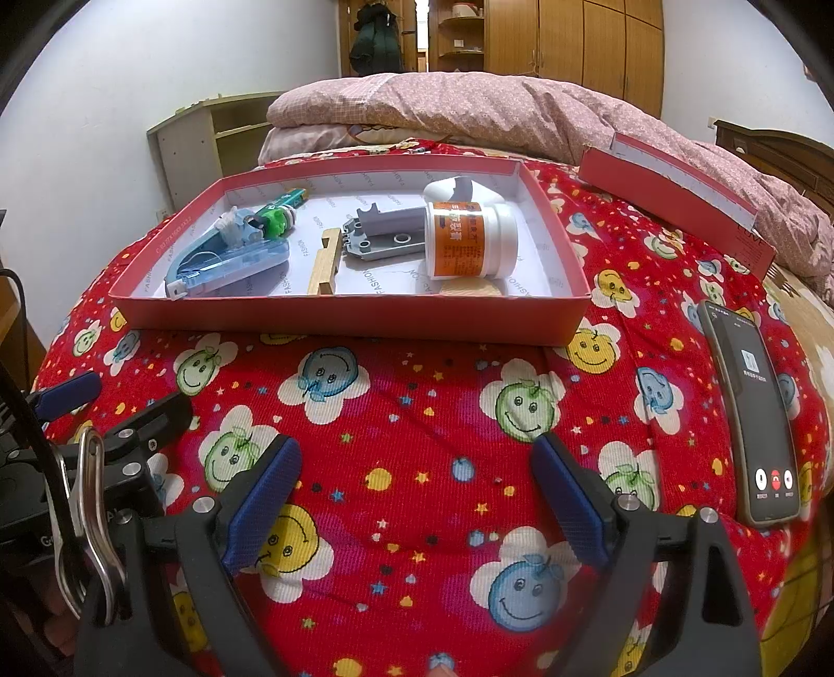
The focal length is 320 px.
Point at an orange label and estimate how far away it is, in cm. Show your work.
Position in the image: (458, 222)
Edges: (434, 239), (484, 239)
Size in the image = 484 − 434 = 50 px
True size ≈ 2.3 cm
Depth = focal length × true size / size in the image = 320 × 2.3 / 50 = 14.7 cm
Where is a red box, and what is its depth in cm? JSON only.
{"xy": [514, 318], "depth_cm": 12.8}
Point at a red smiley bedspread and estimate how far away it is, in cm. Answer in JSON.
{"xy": [415, 548], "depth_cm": 9.2}
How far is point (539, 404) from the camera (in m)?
0.126
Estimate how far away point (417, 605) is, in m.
0.079
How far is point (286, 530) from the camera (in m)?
0.093
